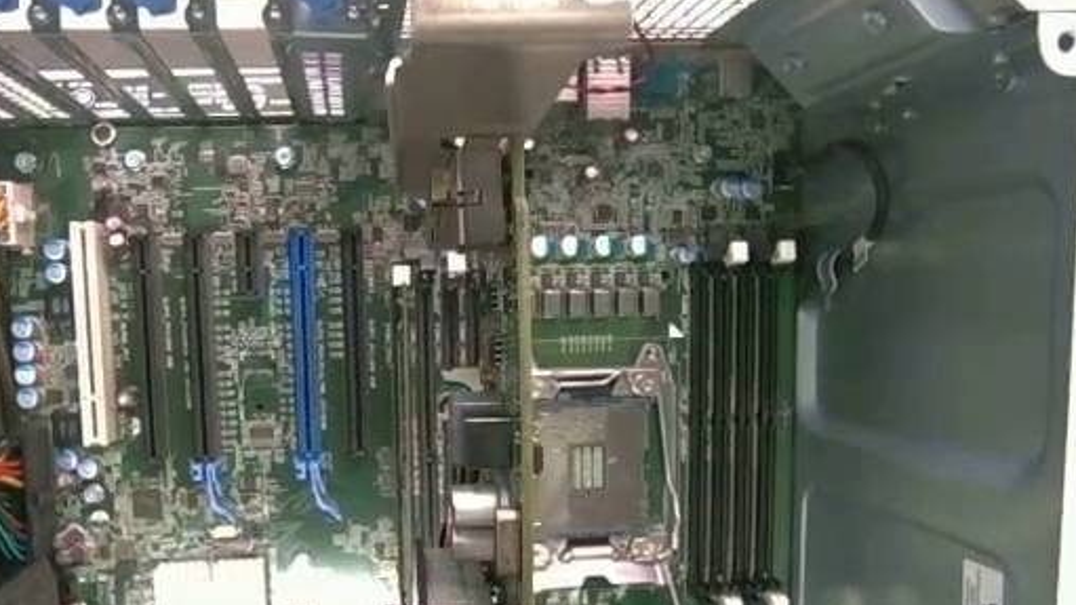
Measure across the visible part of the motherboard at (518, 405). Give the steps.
True span ≈ 30.6 cm
Edge pixels: (51, 435), (791, 389)
Span in the image = √((791 − 51)² + (435 − 389)²) = 741 px
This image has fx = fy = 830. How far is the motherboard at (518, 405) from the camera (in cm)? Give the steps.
Distance from the camera = focal length × true span ÷ span in the image = 830 × 30.6 ÷ 741 = 34.3 cm
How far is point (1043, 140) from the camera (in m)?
0.21
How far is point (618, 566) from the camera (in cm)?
34.5
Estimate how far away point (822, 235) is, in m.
0.33
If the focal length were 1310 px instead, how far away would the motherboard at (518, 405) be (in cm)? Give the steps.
Distance from the camera = focal length × true span ÷ span in the image = 1310 × 30.6 ÷ 741 = 54.1 cm
